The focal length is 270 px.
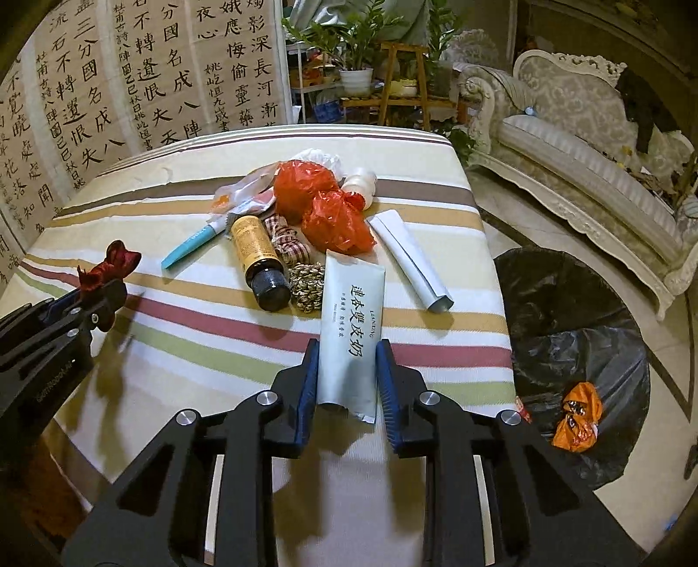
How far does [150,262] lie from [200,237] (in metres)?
0.055

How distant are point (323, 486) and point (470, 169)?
182.8 centimetres

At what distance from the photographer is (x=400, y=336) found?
0.134m

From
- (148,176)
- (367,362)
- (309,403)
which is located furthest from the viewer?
(148,176)

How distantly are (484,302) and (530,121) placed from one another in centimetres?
153.4

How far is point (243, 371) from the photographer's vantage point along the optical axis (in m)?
0.123

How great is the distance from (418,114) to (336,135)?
1.076 metres

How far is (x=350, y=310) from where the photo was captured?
0.127 m

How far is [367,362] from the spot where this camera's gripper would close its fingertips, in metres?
0.015

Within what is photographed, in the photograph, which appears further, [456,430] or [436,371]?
[436,371]

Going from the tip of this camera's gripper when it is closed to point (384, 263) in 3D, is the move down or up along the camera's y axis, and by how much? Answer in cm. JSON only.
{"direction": "up", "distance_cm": 4.8}

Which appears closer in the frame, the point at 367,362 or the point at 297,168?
the point at 367,362

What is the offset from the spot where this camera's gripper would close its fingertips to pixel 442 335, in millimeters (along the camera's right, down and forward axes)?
(47, -9, 4)

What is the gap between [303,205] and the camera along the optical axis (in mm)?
166

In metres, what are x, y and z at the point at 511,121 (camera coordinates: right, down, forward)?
(0.867, -0.863, 1.066)

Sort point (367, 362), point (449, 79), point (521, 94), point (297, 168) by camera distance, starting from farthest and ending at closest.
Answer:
point (521, 94)
point (449, 79)
point (297, 168)
point (367, 362)

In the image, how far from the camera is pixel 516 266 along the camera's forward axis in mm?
287

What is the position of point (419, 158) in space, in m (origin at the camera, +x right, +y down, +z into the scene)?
(0.077, -0.138, 0.271)

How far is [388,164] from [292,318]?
19.5 cm

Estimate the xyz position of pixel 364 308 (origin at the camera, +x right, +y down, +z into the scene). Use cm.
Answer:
(0.7, 1.3, 13.0)

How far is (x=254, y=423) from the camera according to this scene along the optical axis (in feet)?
0.212

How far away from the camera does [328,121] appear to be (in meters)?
1.294

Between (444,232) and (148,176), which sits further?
(148,176)

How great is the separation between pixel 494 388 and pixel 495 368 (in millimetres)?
11

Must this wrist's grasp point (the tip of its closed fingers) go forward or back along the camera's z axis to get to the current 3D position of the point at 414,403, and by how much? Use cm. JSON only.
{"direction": "back", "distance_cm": 5.2}

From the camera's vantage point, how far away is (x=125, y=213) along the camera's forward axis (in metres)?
0.237

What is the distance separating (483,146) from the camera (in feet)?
4.238
